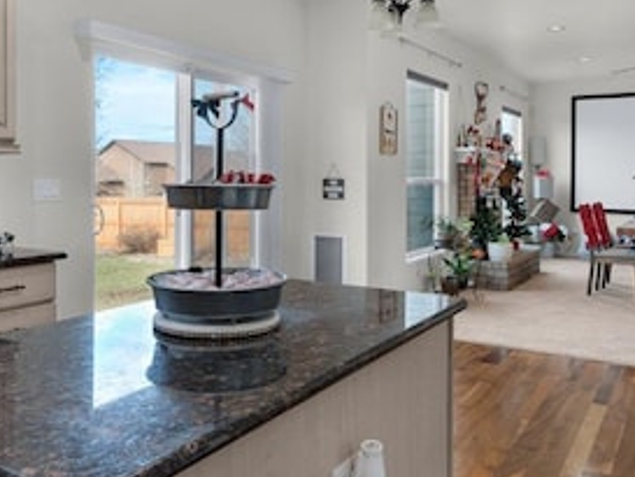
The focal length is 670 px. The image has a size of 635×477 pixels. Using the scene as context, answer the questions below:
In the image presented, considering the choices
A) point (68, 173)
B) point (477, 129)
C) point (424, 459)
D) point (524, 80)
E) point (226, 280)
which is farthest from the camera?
point (524, 80)

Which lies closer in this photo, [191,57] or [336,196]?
[191,57]

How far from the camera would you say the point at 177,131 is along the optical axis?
4193 millimetres

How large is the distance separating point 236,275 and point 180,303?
0.17m

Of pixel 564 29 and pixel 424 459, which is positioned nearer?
pixel 424 459

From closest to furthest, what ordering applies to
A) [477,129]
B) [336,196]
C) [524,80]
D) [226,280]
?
[226,280], [336,196], [477,129], [524,80]

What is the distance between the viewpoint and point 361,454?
1.32 metres

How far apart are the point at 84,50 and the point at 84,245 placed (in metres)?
1.02

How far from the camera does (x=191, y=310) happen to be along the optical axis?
1362 millimetres

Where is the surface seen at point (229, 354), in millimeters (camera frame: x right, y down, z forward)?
(-175, 220, 1319)

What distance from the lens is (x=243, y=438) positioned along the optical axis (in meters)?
1.05

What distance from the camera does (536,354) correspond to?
482 cm

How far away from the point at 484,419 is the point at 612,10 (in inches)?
161

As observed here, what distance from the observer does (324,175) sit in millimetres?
5390

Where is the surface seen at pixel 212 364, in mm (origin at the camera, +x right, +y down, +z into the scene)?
(-196, 227, 1254)

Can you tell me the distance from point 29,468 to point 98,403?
0.79 feet

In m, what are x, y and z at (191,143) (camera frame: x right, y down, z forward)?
(-0.82, -0.63, 4.25)

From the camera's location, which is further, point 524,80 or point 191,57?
point 524,80

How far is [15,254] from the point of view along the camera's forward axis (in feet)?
8.78

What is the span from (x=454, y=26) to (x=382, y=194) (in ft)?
6.73

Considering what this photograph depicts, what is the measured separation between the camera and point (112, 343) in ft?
4.65

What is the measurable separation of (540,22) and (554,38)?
0.81 metres

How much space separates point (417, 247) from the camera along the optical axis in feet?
21.8
